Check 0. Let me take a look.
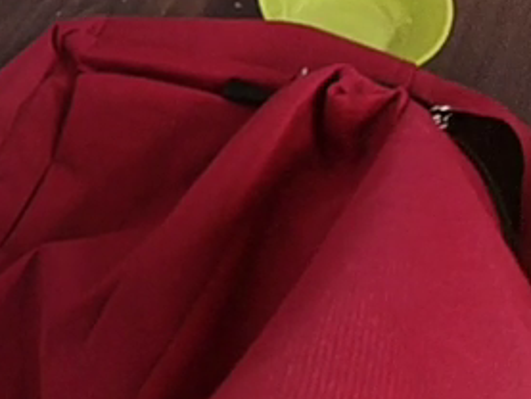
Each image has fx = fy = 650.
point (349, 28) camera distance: 39.1 cm
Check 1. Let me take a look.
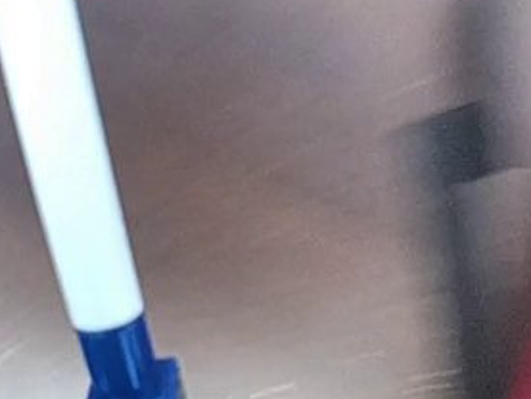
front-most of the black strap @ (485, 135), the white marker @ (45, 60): the white marker
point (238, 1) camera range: 22.3 cm
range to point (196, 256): 21.3 cm
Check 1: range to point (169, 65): 21.7 cm
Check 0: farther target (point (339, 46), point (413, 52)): point (413, 52)
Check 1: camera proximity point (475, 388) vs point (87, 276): point (87, 276)
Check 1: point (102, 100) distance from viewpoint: 21.2 cm
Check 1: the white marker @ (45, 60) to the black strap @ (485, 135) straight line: 20.5 cm
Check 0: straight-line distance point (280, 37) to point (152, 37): 6.4 cm
